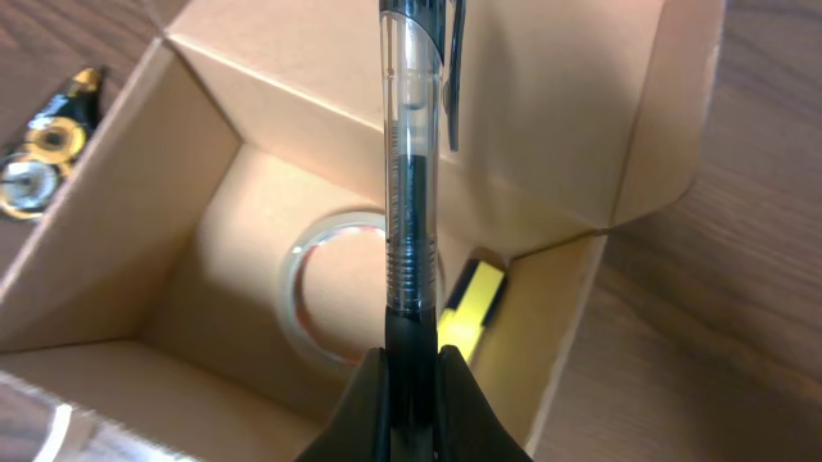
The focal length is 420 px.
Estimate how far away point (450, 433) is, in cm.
5.9
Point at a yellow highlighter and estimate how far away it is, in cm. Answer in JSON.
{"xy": [475, 297], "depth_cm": 23.8}
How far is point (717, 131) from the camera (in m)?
0.288
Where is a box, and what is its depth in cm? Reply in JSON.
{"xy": [235, 152], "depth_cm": 25.2}
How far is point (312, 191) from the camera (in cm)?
25.4
